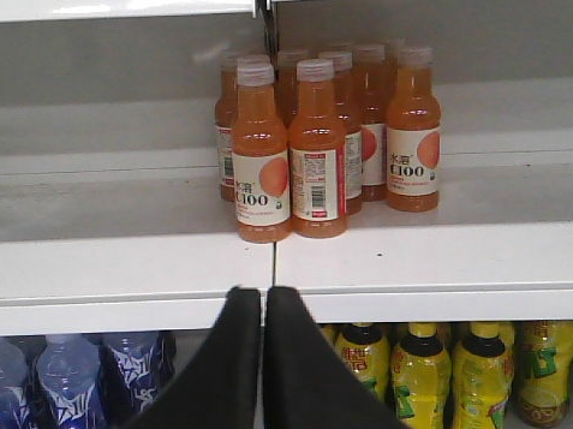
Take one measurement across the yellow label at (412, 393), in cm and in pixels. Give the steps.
Real size ≈ 5.8 cm
Opposite edges: (394, 392), (446, 397)
Apparent size = √((446 − 394)² + (397 − 392)²) = 52 px
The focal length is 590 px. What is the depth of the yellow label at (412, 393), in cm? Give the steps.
Depth = focal length × real size / apparent size = 590 × 5.8 / 52 = 65.8 cm
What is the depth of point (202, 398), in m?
0.077
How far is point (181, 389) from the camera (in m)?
0.080
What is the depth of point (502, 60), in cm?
82.6
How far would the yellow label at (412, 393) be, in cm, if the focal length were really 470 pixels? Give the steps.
Depth = focal length × real size / apparent size = 470 × 5.8 / 52 = 52.4 cm
